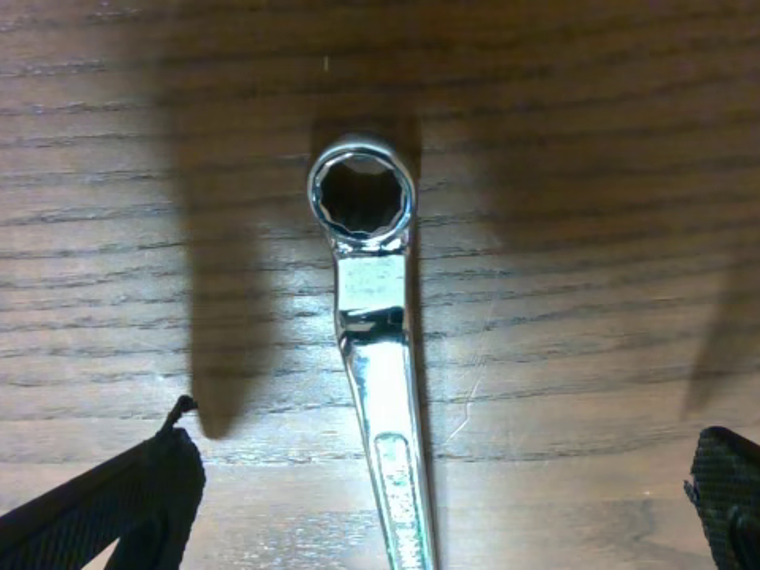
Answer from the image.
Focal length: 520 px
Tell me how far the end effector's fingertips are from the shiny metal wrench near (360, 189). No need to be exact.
0.05 m.
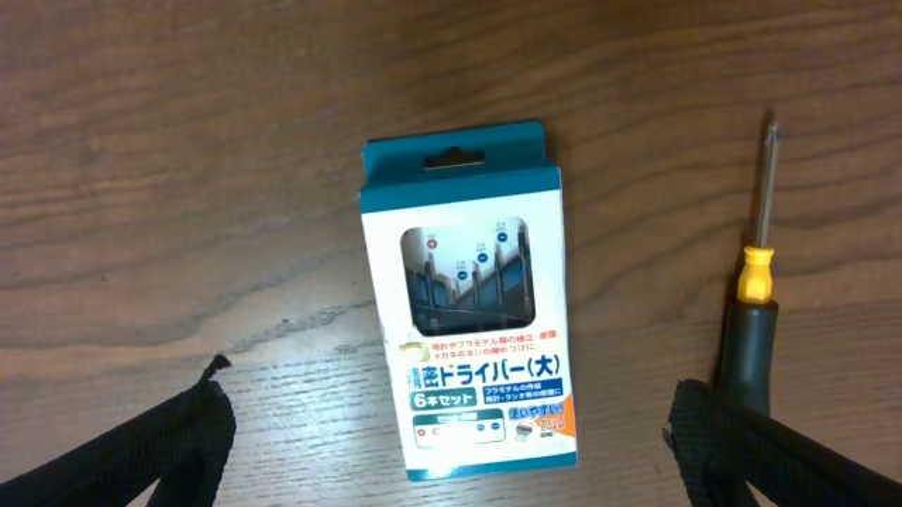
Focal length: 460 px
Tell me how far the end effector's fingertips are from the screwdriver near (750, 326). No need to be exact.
0.16 m.
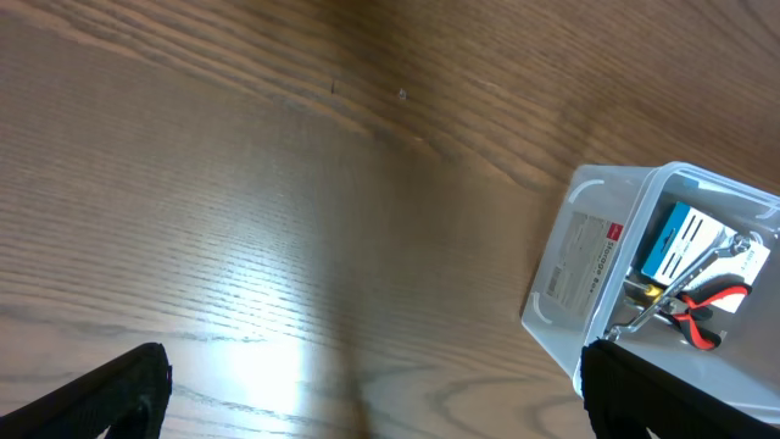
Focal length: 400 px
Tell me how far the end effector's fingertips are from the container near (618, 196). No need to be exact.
0.27 m.
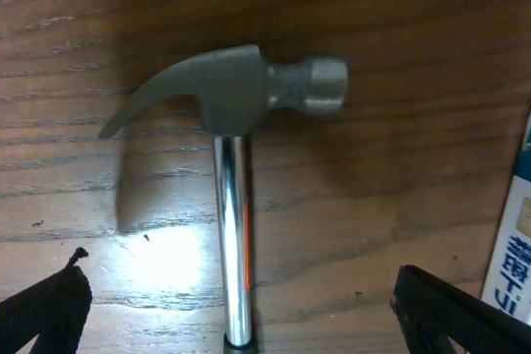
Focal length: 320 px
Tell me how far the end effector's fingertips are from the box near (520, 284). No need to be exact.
0.09 m.
